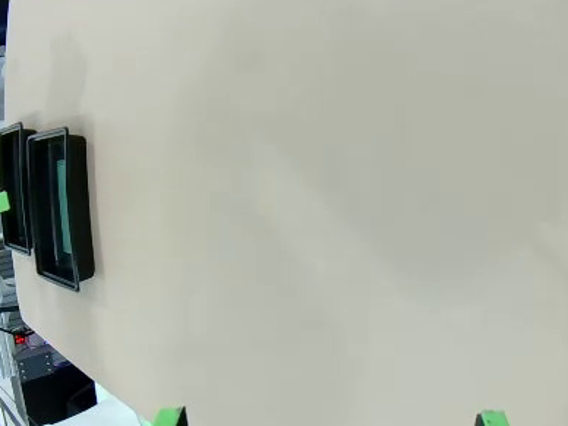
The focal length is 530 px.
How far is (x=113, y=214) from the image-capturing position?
1.792ft

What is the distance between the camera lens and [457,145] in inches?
10.53

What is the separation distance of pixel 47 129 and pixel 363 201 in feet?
1.709

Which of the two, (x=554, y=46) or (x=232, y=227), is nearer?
(x=554, y=46)

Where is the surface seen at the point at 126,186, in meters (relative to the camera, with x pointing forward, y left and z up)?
(0.517, 0.160, 0.029)

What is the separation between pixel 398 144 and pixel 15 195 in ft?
2.253

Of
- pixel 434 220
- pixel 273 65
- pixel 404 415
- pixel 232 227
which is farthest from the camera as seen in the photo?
pixel 232 227

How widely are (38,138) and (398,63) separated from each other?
1.669 feet

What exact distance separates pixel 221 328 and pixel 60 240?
1.125 feet

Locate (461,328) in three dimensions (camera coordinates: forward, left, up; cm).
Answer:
(27.5, -9.9, -6.3)

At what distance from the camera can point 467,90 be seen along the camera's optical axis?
0.259 m

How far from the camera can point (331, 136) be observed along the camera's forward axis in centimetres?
32.8

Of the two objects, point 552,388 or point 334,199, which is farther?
point 334,199

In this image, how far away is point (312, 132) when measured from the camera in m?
0.339

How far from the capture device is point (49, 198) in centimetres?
66.4

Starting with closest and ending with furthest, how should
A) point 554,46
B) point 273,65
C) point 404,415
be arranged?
1. point 554,46
2. point 404,415
3. point 273,65

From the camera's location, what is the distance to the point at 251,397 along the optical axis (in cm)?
41.5

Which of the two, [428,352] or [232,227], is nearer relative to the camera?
[428,352]

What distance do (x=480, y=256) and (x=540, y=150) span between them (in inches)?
2.59

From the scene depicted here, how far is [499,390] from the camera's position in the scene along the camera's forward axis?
0.260 m

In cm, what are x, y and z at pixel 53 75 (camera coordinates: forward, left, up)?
(63.6, 30.5, 18.8)

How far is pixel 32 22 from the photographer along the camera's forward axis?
0.692 m
